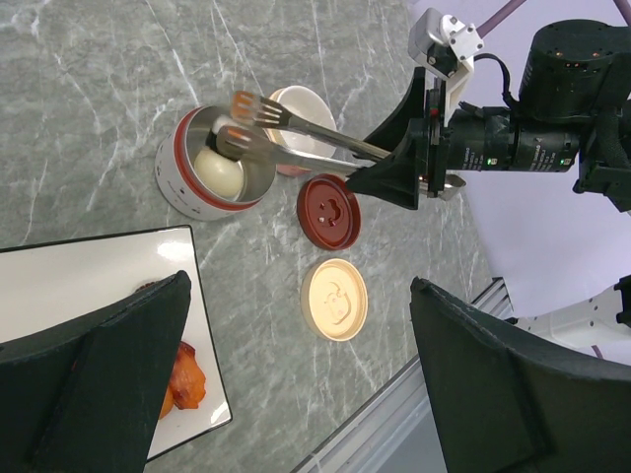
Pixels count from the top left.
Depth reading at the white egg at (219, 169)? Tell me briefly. Depth: 0.412 m.
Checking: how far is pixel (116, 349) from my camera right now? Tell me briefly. Approximately 0.096 m.
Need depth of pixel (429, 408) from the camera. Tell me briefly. 0.676 m.
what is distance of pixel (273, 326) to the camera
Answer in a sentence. It's 0.492 m away.
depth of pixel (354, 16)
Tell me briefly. Estimated at 0.739 m.
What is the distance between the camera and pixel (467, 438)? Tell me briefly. 0.093 m from the camera.
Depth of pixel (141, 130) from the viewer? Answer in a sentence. The camera is 0.422 m from pixel (141, 130).
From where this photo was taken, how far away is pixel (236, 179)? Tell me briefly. Depth: 0.427 m.
